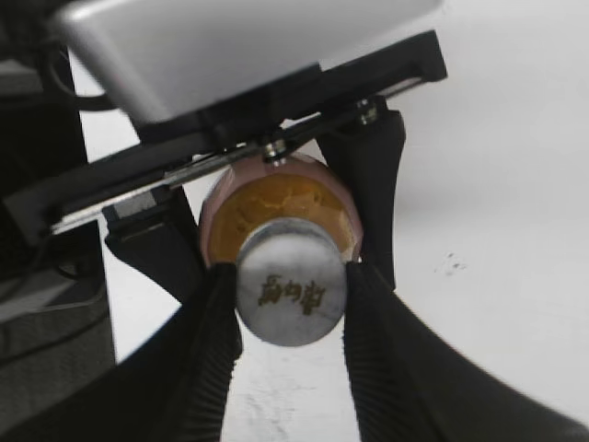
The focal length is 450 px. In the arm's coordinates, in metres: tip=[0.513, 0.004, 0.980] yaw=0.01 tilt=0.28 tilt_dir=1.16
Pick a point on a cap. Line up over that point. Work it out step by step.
Cap: pixel (292, 293)
Spot straight below the gripper: (292, 298)
Gap right in the picture ≈ -0.002 m
Gap up in the picture ≈ 0.006 m
Picture right, in the arm's axes = (cos(yaw), sin(yaw)) = (cos(0.01), sin(0.01)) = (1.000, 0.010)
Picture up, in the arm's axes = (-sin(yaw), cos(yaw)) = (-0.010, 1.000)
Move = gap right × picture right + gap up × picture up = -0.002 × (1.000, 0.010) + 0.006 × (-0.010, 1.000) = (-0.002, 0.006) m
New position = tip + move = (0.513, 0.004) + (-0.002, 0.006) = (0.511, 0.010) m
Distance to move = √((-0.002)² + 0.006²) = 0.006 m
Already lined up (within 0.02 m)? 0.006 < 0.02, so yes
